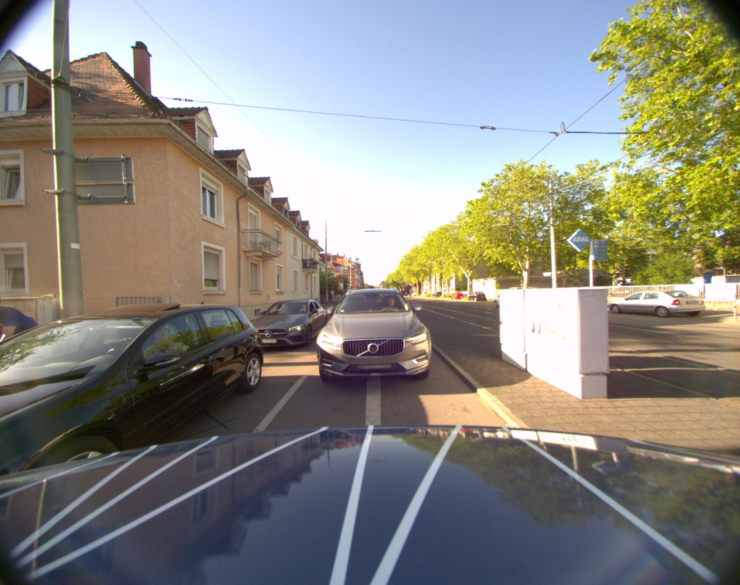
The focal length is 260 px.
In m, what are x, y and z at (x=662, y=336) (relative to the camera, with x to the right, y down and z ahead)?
(8.79, 1.25, 7.85)

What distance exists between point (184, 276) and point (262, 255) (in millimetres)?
5874

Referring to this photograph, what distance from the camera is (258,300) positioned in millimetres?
16370

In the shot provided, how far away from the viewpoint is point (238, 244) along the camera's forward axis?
1382 cm

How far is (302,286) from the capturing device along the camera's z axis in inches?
1047

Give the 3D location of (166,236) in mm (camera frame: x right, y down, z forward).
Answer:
(-7266, -2100, 9202)

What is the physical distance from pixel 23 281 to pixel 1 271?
3.82 feet

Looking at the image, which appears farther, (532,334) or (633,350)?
(633,350)

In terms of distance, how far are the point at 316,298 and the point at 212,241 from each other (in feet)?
68.1

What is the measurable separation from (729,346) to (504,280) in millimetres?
39549

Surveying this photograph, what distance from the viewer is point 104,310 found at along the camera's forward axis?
9261 mm

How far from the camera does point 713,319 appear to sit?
41.3 feet

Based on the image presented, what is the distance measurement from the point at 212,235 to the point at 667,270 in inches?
1306

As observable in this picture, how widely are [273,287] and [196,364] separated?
54.5 ft

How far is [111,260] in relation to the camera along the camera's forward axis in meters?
9.23

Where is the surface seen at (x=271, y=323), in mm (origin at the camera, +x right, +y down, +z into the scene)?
(-2988, 845, 7731)

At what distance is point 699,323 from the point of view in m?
11.9

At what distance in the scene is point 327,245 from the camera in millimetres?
38815

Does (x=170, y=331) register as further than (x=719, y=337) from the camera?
No

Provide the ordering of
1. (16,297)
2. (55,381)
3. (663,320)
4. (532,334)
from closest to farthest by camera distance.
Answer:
1. (55,381)
2. (532,334)
3. (16,297)
4. (663,320)

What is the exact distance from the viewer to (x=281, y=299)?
20444mm

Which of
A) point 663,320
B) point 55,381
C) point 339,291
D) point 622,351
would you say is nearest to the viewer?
point 55,381
